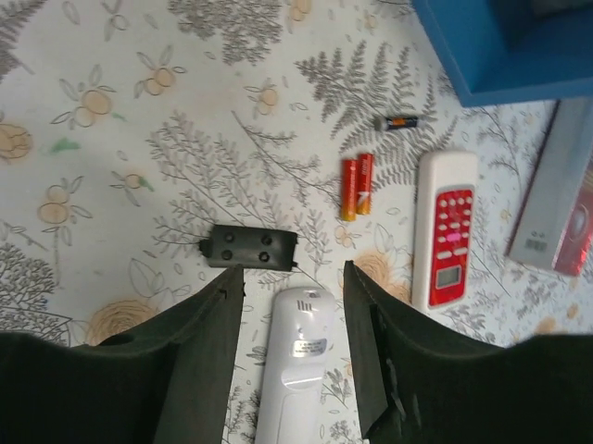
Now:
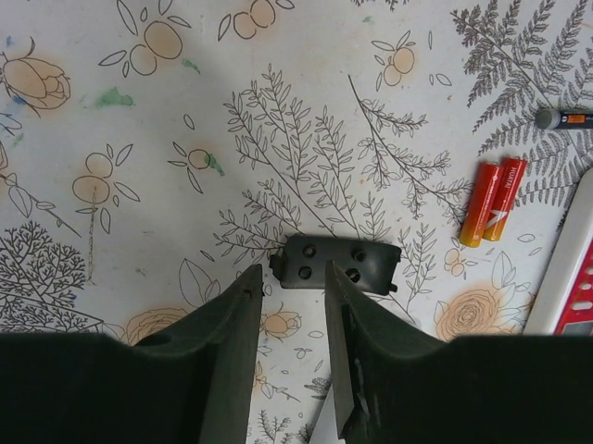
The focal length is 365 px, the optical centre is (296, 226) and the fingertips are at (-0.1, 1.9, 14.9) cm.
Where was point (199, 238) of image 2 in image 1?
[141, 240]
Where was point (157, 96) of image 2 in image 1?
[97, 140]
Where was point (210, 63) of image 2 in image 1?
[132, 114]
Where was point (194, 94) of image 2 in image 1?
[123, 136]
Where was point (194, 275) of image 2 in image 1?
[141, 270]
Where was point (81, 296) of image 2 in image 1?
[51, 299]
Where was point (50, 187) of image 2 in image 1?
[21, 215]
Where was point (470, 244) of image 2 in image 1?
[348, 219]
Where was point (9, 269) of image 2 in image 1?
out of view
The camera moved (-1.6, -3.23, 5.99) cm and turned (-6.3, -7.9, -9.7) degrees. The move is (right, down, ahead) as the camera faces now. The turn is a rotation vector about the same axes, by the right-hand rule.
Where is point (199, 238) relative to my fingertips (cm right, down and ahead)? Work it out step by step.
Match in image 1: (141, 240)
Lens distortion: small
With the camera's turn undone = (141, 240) rotated by (6.3, 7.9, 9.7) degrees = (200, 179)
Disparity in y = 179 - 238 = -59 px
Pixels from centre = 179 - 226 = -47 px
Depth = (focal length * move down - pixels from centre * move ahead) / disparity = (365 * (-3.23) - (-47) * 5.99) / (-59) = (-1178.95 - (-281.53)) / (-59) = -897.42 / (-59) = 15.2 cm
Right of the camera = (x - centre x) * depth / focal length = (199 - 296) * 15.2 / 365 = -4.0 cm
Down from the camera = (y - centre y) * depth / focal length = (238 - 226) * 15.2 / 365 = 0.5 cm
From the fingertips = (right, down, depth) - fingertips = (-4.0, 0.5, 15.2) - (-0.1, 1.9, 14.9) = (-3.9, -1.4, 0.3) cm
Is that point where the fingertips would close? maybe
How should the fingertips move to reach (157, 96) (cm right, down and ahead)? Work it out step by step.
Match in image 1: (97, 140)
Lens distortion: small
With the camera's turn undone = (97, 140) rotated by (6.3, 7.9, 9.7) degrees = (172, 75)
Disparity in y = 75 - 96 = -21 px
Pixels from centre = 75 - 226 = -151 px
Depth = (focal length * move down - pixels from centre * move ahead) / disparity = (365 * (-3.23) - (-151) * 5.99) / (-21) = (-1178.95 - (-904.49)) / (-21) = -274.46 / (-21) = 13.1 cm
Right of the camera = (x - centre x) * depth / focal length = (157 - 296) * 13.1 / 365 = -5.0 cm
Down from the camera = (y - centre y) * depth / focal length = (96 - 226) * 13.1 / 365 = -4.7 cm
From the fingertips = (right, down, depth) - fingertips = (-5.0, -4.7, 13.1) - (-0.1, 1.9, 14.9) = (-4.9, -6.6, -1.8) cm
Is that point where the fingertips would close? no
